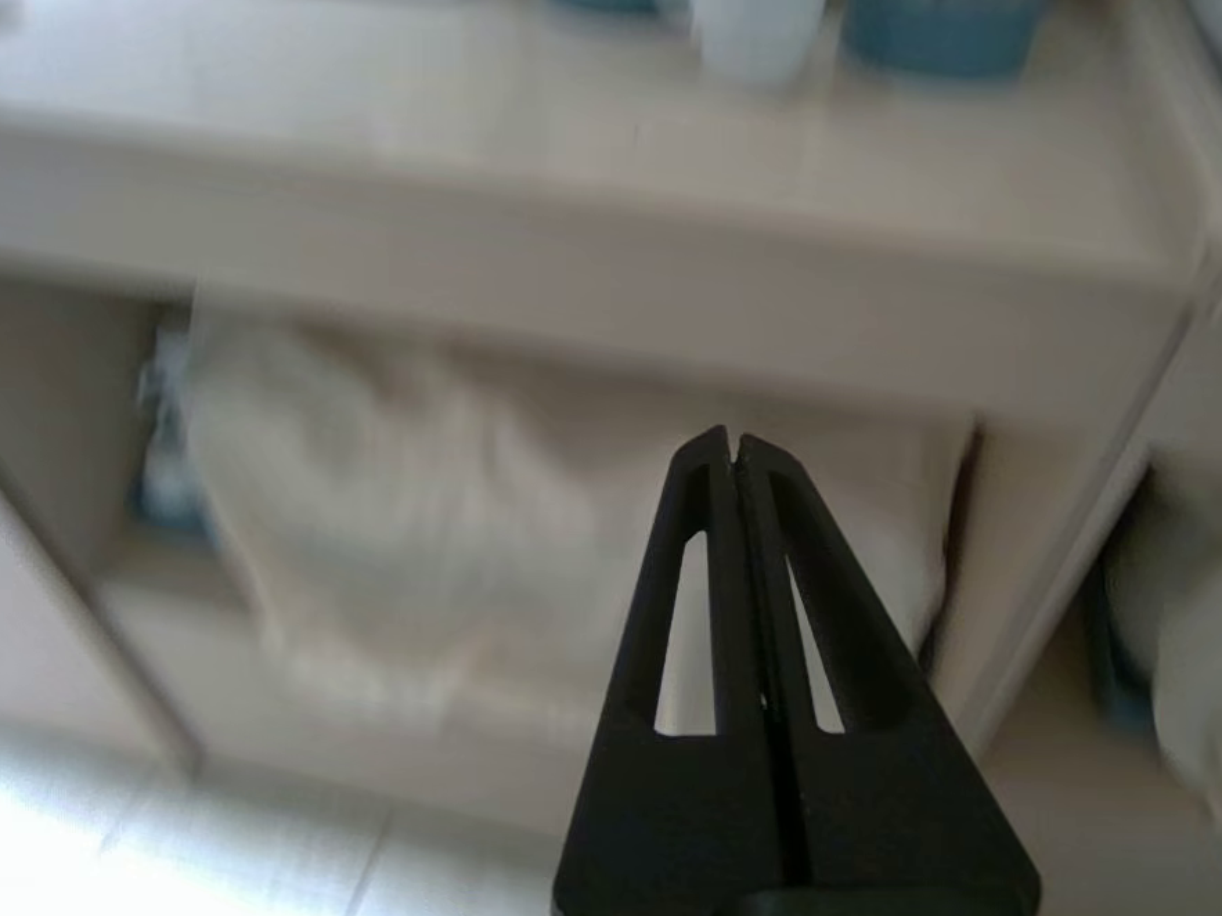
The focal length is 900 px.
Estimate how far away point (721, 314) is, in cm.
47.8
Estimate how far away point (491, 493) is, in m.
0.771
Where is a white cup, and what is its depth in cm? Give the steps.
Location: (761, 56)
Edge pixels: (699, 39), (814, 39)
Size in pixels = 814 - 699 = 115 px
Physical size: about 6.5 cm
Distance from the camera = focal length * physical size / size in pixels = 900 * 6.5 / 115 = 50.9 cm
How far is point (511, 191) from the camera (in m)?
0.451
